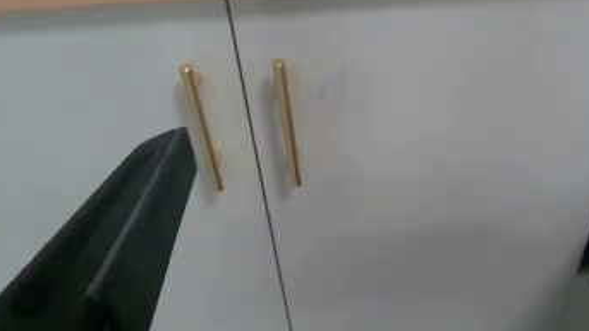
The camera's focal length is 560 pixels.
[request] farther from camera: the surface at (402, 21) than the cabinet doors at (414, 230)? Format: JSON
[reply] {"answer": false}
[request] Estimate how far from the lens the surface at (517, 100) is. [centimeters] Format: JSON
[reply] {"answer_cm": 51.4}
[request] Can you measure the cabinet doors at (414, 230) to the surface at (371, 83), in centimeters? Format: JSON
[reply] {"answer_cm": 21.4}
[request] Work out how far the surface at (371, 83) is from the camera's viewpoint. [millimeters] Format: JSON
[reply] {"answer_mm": 493}
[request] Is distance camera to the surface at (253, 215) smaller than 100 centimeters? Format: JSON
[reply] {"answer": true}
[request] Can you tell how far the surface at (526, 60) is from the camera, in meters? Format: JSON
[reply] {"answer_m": 0.484}
